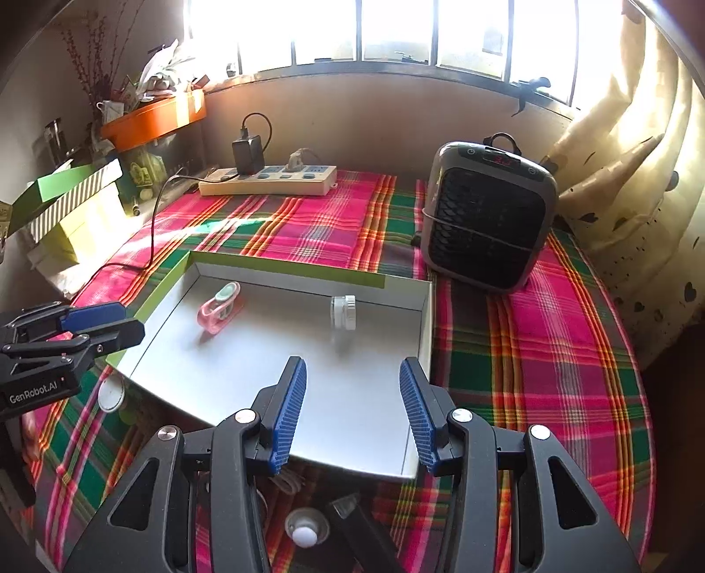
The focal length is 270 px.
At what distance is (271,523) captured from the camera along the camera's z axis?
0.386 ft

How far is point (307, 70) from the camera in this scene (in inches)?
15.56

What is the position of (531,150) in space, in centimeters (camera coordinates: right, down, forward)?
(33.4, -26.8, 36.7)

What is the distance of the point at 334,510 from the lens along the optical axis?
0.13 metres

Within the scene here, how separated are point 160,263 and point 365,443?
32.2 cm

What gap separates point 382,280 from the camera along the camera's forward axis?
0.22m

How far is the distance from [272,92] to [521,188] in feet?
1.74

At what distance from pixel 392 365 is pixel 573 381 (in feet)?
0.57

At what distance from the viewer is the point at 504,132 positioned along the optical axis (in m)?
0.37

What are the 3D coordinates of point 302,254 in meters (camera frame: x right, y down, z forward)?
(-0.053, -0.045, 0.292)

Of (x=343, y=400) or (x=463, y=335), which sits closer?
(x=343, y=400)

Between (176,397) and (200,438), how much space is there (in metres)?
0.14

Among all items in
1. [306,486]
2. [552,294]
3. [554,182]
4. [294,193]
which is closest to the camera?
[306,486]

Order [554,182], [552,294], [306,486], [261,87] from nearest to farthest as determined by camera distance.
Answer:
[306,486] → [554,182] → [552,294] → [261,87]

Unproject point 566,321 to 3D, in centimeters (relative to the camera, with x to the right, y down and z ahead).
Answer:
(23.2, 2.8, 22.2)

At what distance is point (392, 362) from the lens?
0.20m

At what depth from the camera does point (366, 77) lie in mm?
385

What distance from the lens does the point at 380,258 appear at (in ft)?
0.94

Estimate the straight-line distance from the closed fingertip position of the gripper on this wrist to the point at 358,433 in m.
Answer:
0.06

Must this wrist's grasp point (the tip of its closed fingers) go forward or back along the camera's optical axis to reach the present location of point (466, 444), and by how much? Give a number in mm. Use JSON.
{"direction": "back", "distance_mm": 66}

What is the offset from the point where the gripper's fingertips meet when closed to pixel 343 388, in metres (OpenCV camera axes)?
(-0.006, 0.029, 0.055)

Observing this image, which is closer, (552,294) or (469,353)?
(469,353)

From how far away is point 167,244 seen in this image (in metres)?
0.32

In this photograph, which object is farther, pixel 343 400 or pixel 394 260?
pixel 394 260

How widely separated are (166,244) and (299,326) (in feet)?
0.86

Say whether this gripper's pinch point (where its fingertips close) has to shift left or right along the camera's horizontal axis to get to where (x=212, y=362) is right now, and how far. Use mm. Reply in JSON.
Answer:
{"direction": "left", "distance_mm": 114}

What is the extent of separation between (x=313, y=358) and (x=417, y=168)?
0.43m
